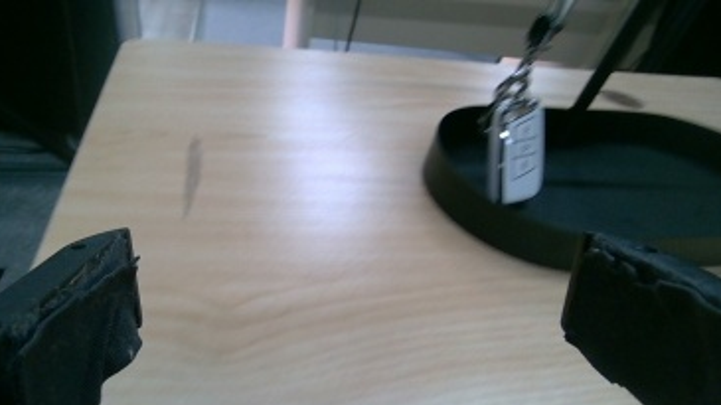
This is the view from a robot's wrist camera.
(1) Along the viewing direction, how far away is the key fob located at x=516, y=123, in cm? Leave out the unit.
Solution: 27.6
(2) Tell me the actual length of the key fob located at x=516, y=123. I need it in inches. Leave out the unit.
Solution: 2.7
